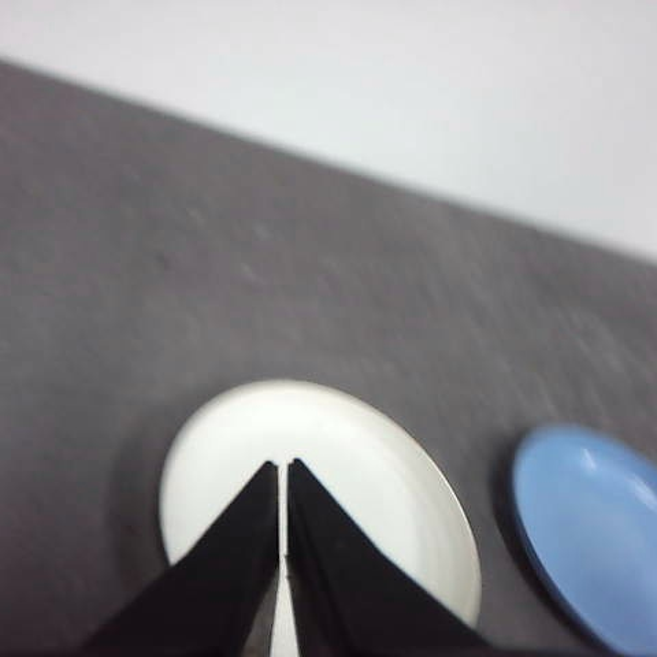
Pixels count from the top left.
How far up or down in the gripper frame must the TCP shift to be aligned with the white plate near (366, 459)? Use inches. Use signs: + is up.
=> -7
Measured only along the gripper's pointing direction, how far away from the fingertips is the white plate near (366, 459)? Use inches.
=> 11
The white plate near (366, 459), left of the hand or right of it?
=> right
